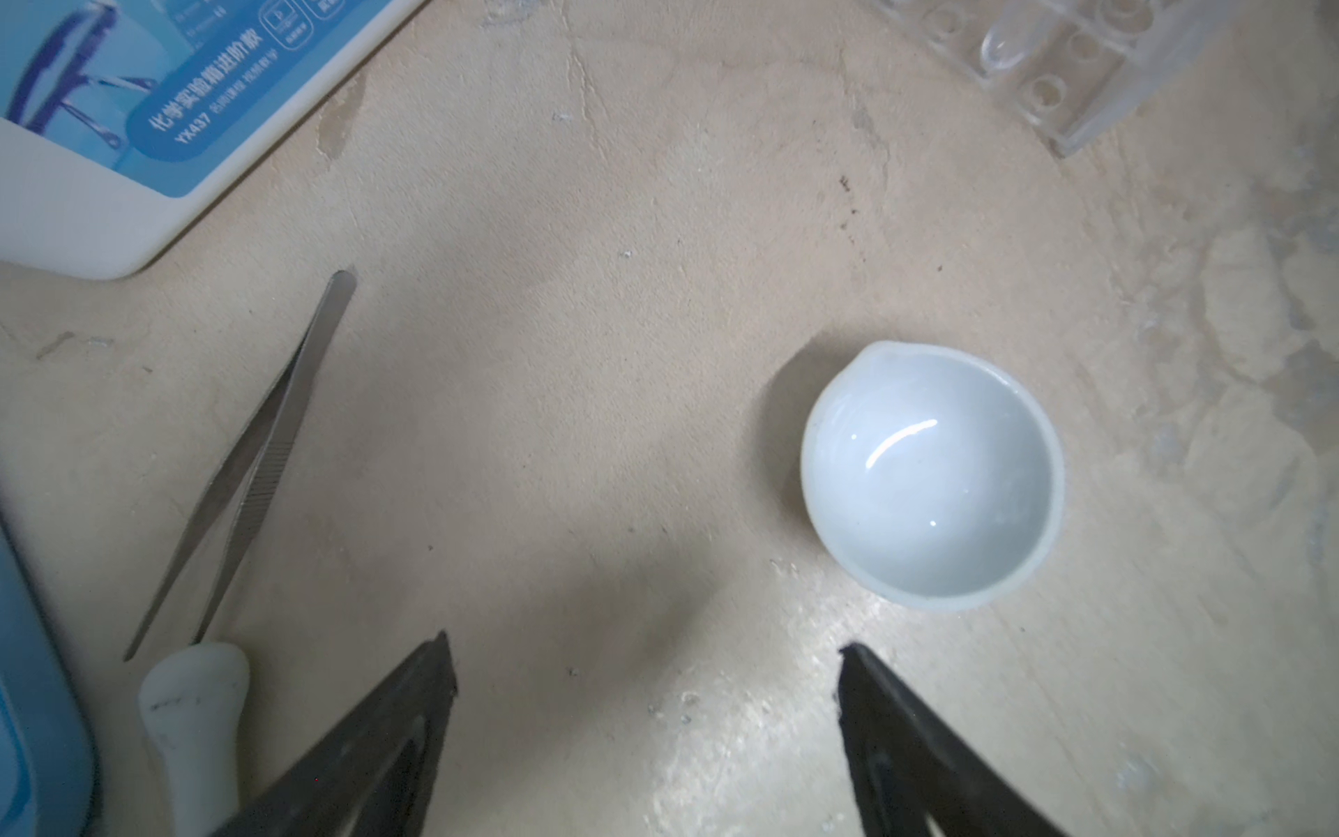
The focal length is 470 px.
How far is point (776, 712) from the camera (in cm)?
14.2
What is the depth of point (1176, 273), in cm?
14.5
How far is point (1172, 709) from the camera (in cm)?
13.3
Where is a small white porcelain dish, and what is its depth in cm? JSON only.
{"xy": [932, 460], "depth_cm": 13.5}
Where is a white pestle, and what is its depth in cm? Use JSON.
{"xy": [192, 690], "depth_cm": 13.7}
